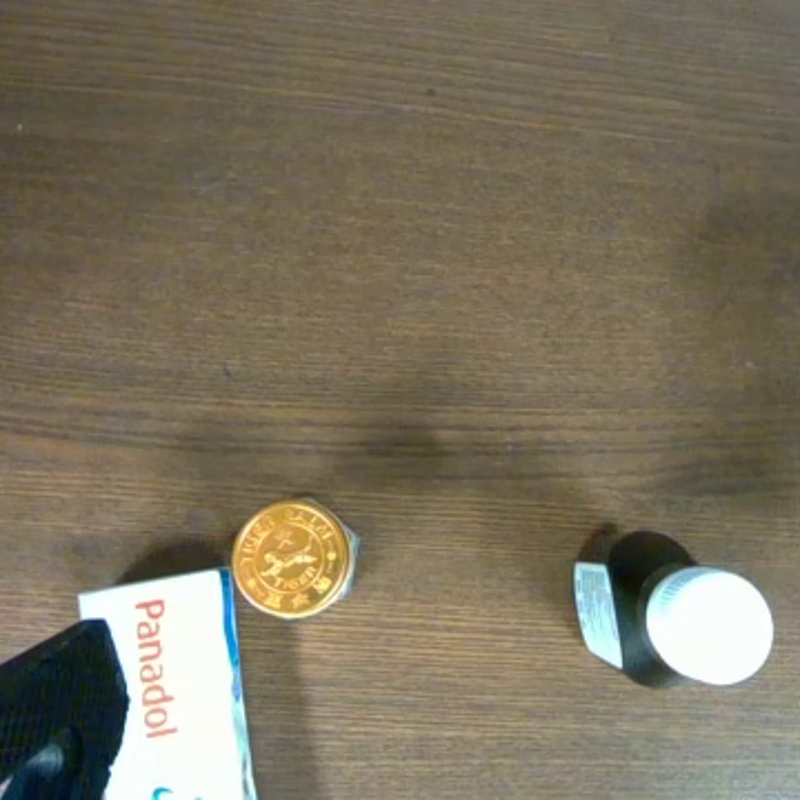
Which way, right or left, must a person slide the box at (181,758) in this image to put it in line with the gripper? -> right
To increase the distance from the box at (181,758), which vertical direction in the image should the gripper take? -> up
